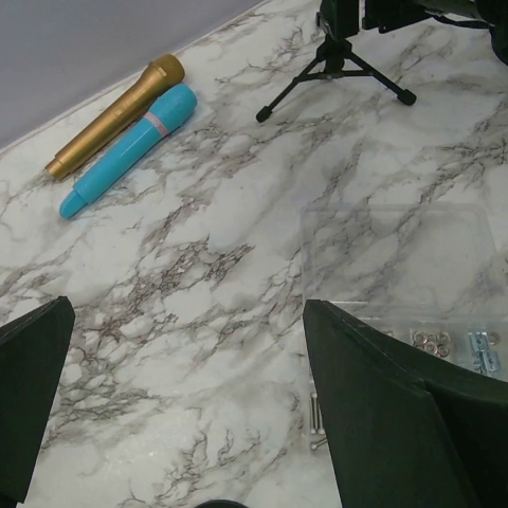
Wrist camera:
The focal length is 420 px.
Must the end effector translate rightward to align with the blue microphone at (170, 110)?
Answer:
Nope
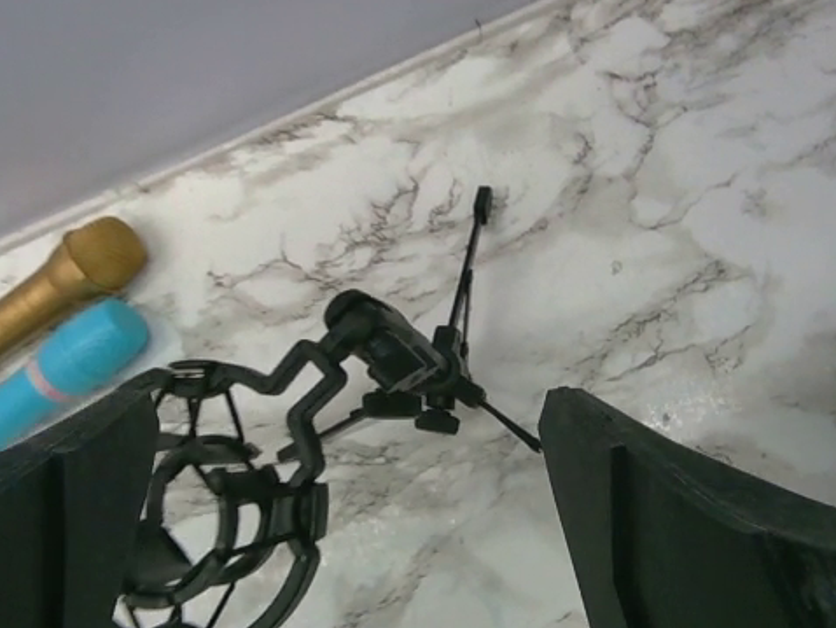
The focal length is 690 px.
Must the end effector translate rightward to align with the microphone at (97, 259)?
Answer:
Nope
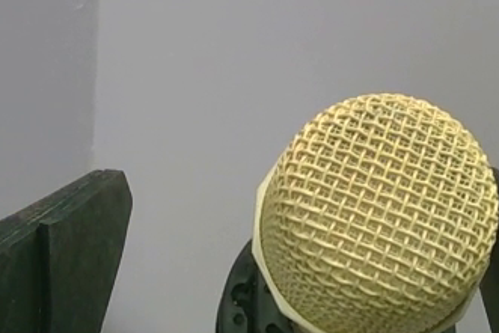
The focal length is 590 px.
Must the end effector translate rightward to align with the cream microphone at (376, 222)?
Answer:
Yep
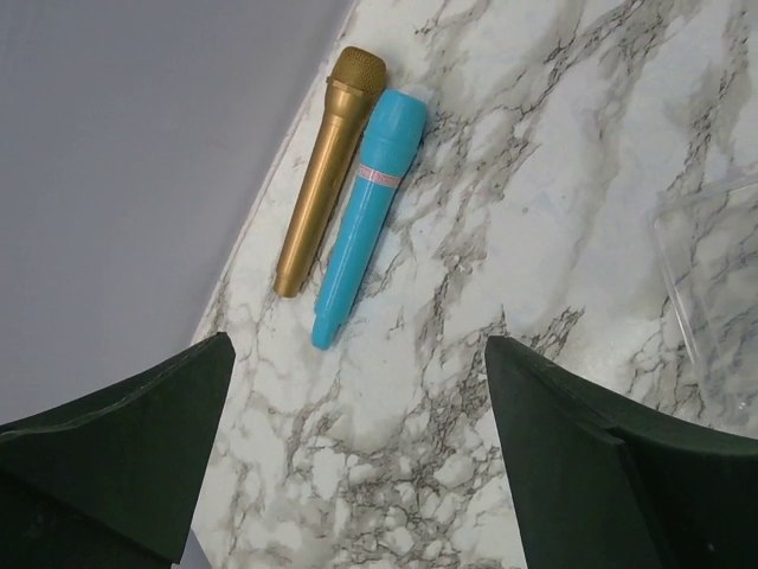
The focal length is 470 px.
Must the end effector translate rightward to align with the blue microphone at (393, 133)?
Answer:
Yep
